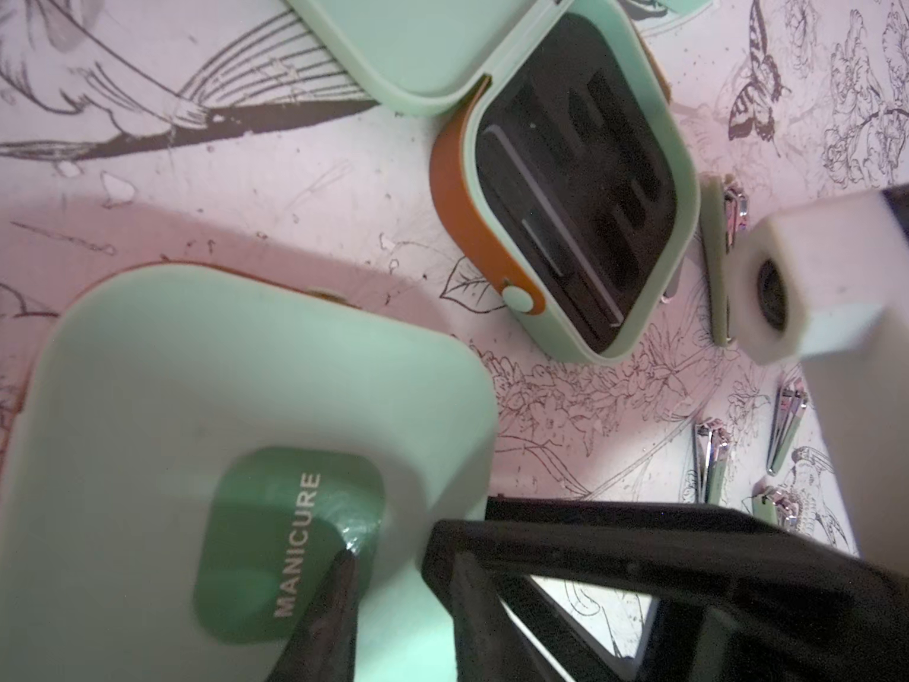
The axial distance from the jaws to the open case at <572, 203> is 94 millimeters.
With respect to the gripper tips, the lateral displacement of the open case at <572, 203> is 62 millimeters to the right.
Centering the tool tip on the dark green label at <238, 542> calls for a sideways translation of 35 millimeters to the left.
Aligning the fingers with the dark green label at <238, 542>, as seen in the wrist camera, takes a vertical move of 17 millimeters up.
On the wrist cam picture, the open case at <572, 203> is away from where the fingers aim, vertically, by 66 millimeters up.
